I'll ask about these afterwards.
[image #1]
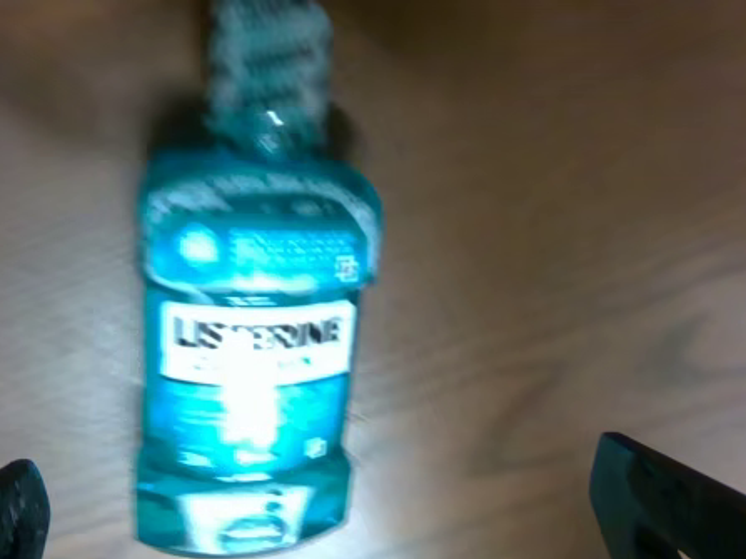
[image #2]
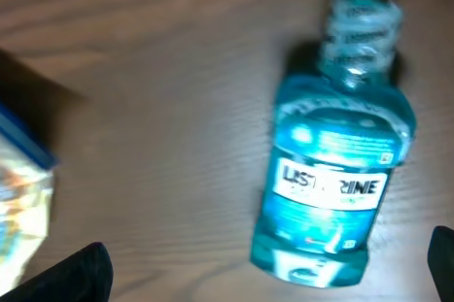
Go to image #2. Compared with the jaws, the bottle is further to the right in the image.
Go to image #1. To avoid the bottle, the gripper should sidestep right.
